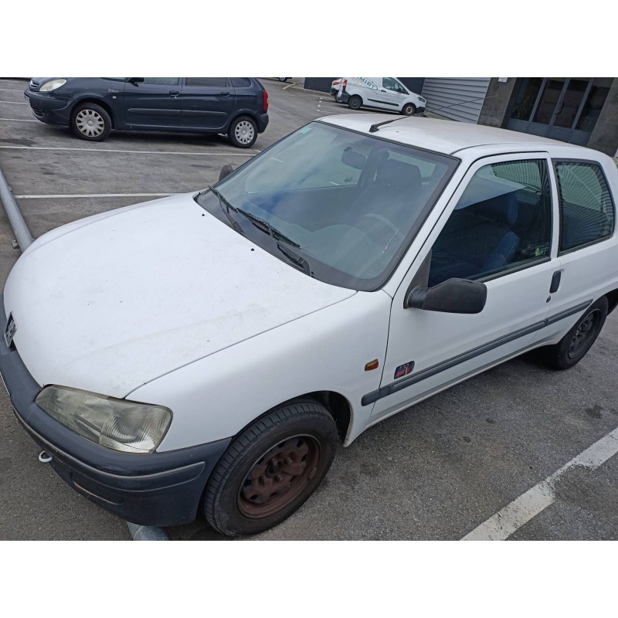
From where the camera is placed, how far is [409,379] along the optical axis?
272 cm

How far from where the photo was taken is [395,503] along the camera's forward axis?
8.98ft

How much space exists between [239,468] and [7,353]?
1.15m

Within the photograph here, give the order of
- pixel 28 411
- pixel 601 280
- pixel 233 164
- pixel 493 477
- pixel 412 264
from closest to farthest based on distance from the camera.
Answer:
pixel 28 411 < pixel 412 264 < pixel 493 477 < pixel 601 280 < pixel 233 164

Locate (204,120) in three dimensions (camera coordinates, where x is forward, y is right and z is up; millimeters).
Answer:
(9727, -1964, 3529)

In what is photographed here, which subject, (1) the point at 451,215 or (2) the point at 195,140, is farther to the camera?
(2) the point at 195,140

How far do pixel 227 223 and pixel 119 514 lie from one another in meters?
1.55

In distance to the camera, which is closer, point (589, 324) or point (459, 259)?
point (459, 259)

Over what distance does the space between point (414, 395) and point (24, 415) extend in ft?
6.20

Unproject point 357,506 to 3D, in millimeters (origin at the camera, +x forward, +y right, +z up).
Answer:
(2672, 249, -1017)

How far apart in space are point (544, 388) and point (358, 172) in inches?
91.1

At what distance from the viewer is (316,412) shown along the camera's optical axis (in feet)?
7.52

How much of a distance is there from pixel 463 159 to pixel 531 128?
17.3 metres

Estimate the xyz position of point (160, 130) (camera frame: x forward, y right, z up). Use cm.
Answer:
(948, -272, 326)

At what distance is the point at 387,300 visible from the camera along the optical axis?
2381mm

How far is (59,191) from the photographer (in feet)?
20.5

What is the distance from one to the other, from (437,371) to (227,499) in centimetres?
134

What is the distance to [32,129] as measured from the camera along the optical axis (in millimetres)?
8984

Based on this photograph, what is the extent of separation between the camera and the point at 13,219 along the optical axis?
4.93 metres

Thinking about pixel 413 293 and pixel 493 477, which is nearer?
pixel 413 293

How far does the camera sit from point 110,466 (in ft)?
6.17

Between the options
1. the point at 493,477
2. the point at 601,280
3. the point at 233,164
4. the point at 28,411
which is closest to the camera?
the point at 28,411

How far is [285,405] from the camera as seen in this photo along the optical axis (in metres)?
2.20
